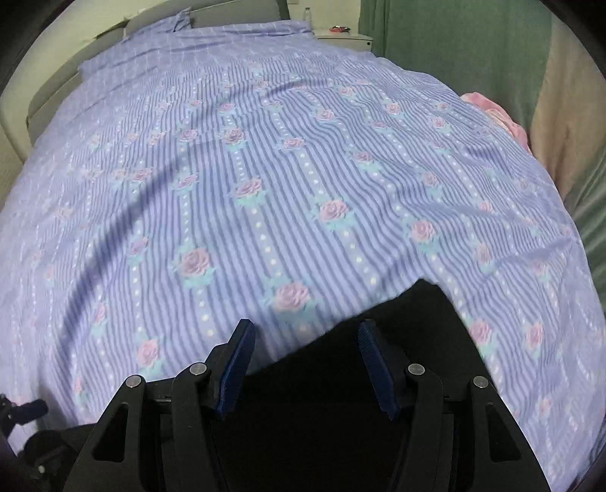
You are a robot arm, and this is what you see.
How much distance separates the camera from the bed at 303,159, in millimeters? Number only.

181

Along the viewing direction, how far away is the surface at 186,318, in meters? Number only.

0.126

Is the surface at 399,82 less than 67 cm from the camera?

Yes

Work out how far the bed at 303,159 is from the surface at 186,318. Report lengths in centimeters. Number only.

14.9

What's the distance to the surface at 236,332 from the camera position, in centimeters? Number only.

10.4

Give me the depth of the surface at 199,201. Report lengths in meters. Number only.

0.164

